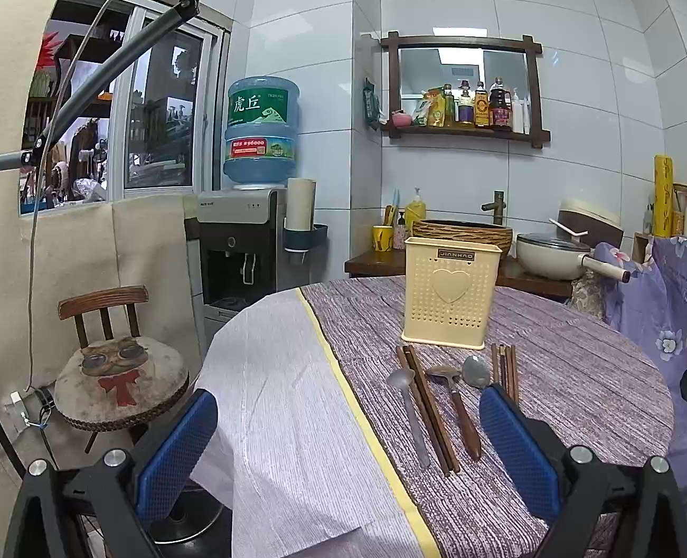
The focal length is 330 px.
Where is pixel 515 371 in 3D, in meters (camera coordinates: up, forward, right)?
(-0.121, 0.377, 0.230)

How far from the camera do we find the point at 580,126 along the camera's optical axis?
3.473ft

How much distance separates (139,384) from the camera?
499 millimetres

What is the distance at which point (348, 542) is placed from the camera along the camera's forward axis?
0.574 ft

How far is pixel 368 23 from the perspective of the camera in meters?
1.121

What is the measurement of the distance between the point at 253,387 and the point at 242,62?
1.374m

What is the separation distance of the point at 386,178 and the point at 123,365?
51.20 inches

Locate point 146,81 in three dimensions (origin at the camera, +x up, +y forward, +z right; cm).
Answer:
(69.5, 80.8, -68.0)

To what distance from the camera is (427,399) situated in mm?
327

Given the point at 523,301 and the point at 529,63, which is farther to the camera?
the point at 529,63

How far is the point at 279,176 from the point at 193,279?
48.3 centimetres

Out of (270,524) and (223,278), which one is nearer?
(270,524)

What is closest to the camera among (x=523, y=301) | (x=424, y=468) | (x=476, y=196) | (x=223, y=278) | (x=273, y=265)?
(x=424, y=468)

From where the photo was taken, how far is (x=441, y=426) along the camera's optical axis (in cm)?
28.2

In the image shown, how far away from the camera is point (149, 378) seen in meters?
0.521

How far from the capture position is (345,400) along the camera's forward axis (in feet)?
1.095

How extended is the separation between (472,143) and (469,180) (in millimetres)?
175

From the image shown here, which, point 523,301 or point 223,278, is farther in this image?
point 223,278

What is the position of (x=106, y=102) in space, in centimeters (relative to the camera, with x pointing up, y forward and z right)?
(57.8, 71.1, -75.4)

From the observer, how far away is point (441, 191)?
1.383 m

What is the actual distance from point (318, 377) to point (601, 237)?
118.9 cm

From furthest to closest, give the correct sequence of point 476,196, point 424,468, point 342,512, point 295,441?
point 476,196
point 295,441
point 424,468
point 342,512

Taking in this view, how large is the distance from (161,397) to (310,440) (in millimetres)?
371
